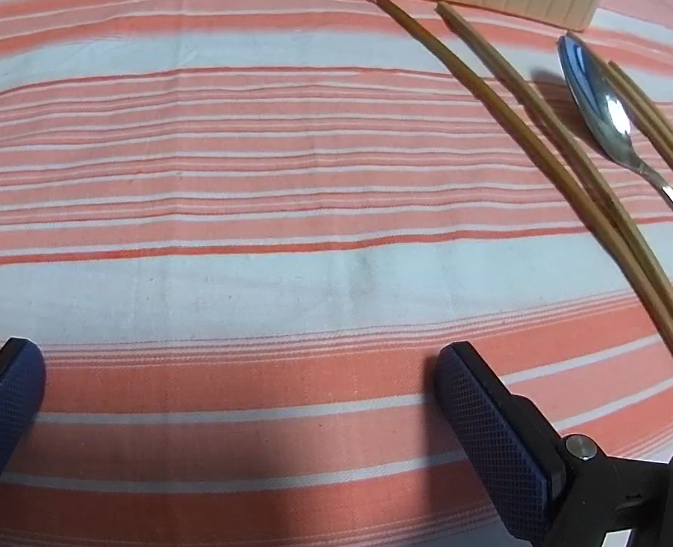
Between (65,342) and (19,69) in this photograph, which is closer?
(65,342)

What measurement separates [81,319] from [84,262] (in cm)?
1.7

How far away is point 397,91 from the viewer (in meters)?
0.171

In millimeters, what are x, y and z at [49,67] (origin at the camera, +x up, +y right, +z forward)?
(82, -113, 148)

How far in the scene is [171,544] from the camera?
86 millimetres

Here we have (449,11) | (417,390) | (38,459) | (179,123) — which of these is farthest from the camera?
(449,11)

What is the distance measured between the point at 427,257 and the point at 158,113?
0.331 ft

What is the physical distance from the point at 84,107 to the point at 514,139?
0.164 m

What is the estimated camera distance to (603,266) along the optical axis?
0.481 ft

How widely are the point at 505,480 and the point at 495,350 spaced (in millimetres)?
47

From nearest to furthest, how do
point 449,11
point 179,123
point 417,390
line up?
point 417,390 < point 179,123 < point 449,11

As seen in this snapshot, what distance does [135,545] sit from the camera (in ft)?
0.275

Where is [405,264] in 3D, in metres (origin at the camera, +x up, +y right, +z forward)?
(0.002, 0.020, 0.133)

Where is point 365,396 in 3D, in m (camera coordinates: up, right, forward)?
(-0.030, 0.008, 0.112)

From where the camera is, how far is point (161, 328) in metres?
0.110

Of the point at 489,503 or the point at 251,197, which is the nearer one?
the point at 489,503

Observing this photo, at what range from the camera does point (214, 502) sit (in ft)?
0.305

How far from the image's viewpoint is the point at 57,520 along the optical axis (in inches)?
3.21

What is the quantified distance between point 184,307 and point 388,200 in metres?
0.069

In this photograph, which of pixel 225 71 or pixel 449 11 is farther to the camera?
pixel 449 11

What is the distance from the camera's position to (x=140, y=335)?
108mm

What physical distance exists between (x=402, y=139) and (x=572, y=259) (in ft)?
0.241

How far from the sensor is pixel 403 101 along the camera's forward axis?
168 mm
